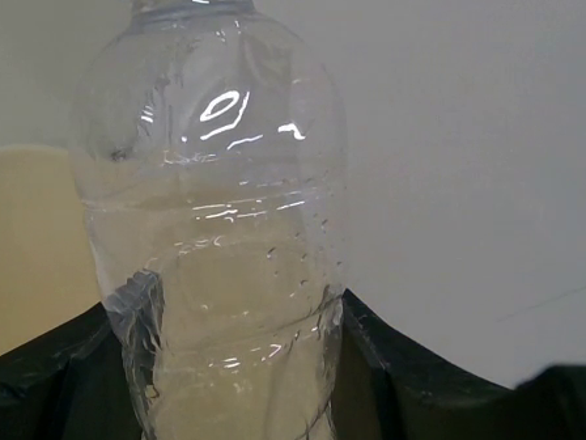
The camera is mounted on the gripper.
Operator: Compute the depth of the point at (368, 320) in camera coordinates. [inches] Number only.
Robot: 4.3
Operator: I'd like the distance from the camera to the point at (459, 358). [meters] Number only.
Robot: 0.561
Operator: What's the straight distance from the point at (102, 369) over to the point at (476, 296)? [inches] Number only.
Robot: 19.3
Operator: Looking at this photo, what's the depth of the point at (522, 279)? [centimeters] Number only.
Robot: 50.4
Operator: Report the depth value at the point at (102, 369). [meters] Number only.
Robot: 0.095
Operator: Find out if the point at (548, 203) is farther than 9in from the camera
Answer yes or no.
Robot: yes
